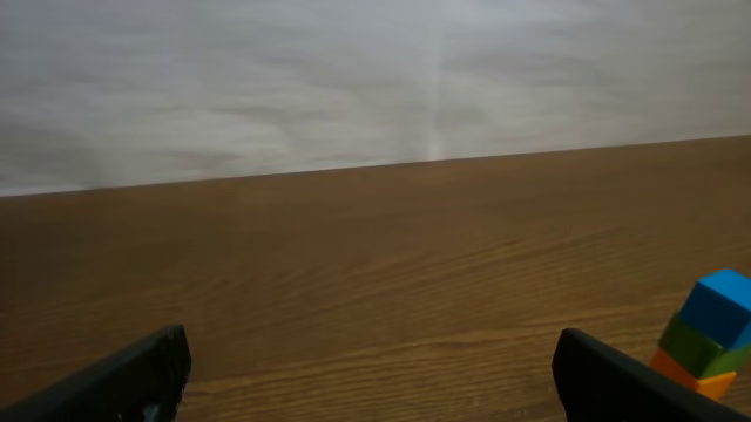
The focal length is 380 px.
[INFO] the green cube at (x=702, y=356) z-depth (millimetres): 216
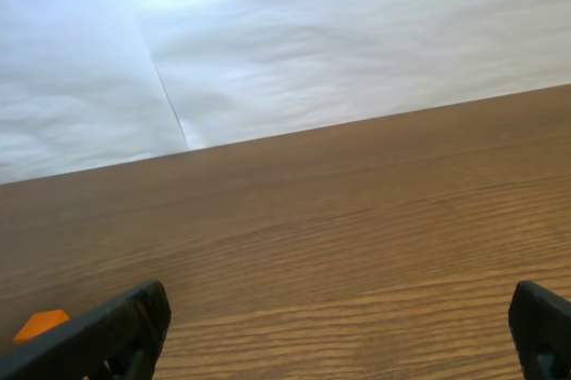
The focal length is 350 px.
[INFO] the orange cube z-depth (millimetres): 309
